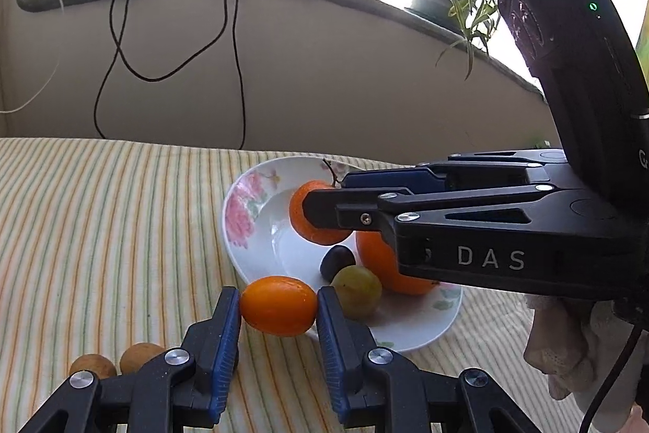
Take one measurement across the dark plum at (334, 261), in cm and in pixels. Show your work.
Real size ~ 2.4 cm
Edges: (320, 272), (350, 251)
Size in pixels = sqrt((350 - 320)**2 + (272 - 251)**2) = 37 px
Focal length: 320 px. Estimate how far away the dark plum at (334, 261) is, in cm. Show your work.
Distance from the camera = focal length * real size / size in pixels = 320 * 2.4 / 37 = 20.8 cm
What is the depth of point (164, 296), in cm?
17.6
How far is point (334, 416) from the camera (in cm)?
14.1
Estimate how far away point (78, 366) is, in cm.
11.2
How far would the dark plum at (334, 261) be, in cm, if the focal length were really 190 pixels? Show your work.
Distance from the camera = focal length * real size / size in pixels = 190 * 2.4 / 37 = 12.3 cm
